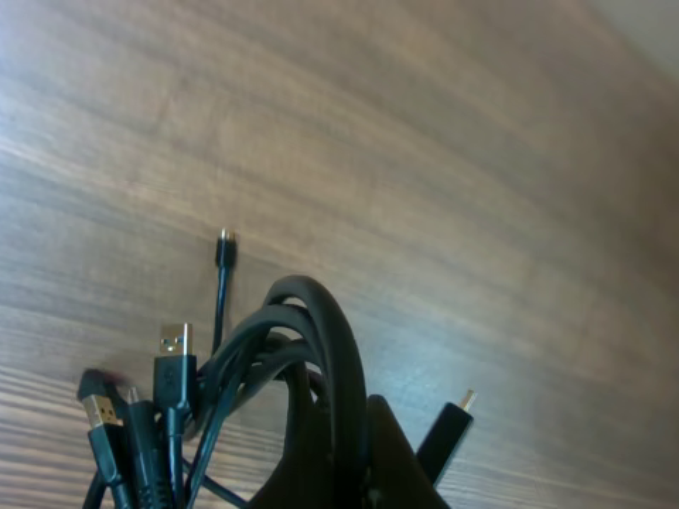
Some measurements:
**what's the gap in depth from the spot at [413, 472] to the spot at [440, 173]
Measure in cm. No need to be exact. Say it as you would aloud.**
thirty-six centimetres

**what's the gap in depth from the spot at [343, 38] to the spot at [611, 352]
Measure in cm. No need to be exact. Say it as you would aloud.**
fifteen centimetres

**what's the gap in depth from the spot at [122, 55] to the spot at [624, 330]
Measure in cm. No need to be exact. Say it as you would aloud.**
twenty-three centimetres

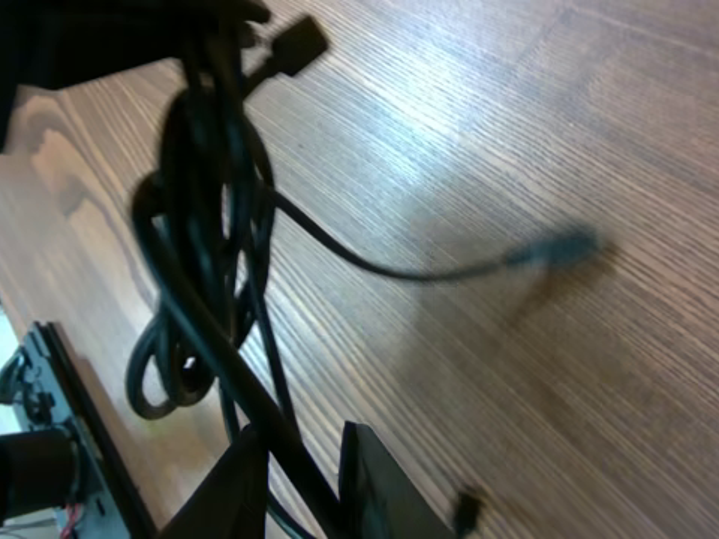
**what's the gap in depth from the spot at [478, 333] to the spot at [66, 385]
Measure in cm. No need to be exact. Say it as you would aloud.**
thirteen centimetres

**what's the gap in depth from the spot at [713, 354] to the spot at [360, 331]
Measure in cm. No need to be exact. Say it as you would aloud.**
eight centimetres

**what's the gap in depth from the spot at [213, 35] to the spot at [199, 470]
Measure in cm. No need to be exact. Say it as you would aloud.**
twenty-two centimetres

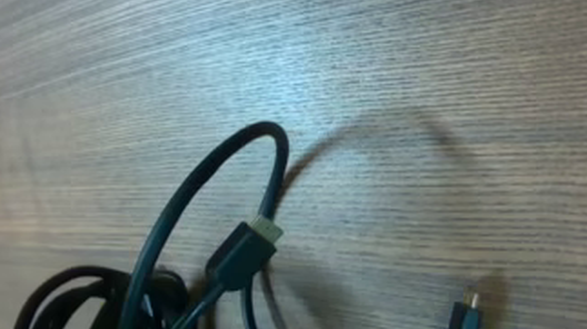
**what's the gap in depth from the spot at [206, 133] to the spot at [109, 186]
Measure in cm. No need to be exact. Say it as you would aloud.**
five centimetres

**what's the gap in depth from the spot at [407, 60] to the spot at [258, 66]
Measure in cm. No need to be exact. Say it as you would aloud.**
four centimetres

